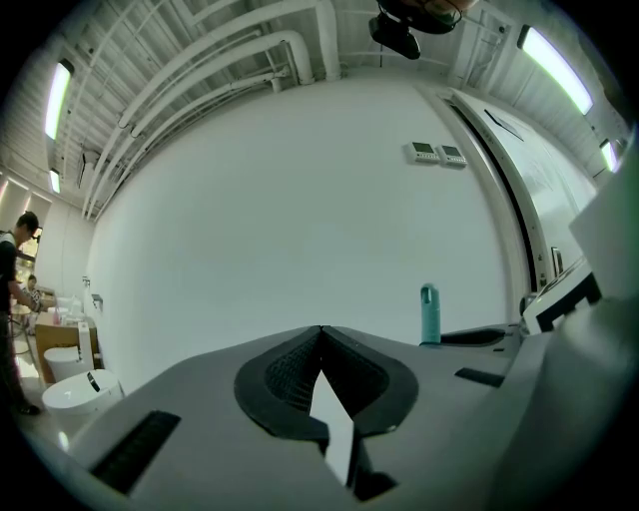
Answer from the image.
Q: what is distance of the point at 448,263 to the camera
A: Roughly 29.6 centimetres.
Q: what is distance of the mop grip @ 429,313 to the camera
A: Roughly 14.5 centimetres.
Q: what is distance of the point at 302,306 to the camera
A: Roughly 32.8 centimetres.
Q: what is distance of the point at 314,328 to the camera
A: Roughly 9.9 centimetres.
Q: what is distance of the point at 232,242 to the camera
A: Roughly 40.6 centimetres.
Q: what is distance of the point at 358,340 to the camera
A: Roughly 7.9 centimetres.
